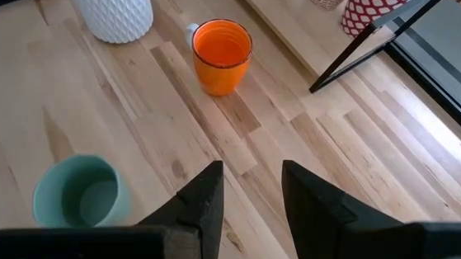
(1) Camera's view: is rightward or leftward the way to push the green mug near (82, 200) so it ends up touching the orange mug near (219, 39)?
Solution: rightward
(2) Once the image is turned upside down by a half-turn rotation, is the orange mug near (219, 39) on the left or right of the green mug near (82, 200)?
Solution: left
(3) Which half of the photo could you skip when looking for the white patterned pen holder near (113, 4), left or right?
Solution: right
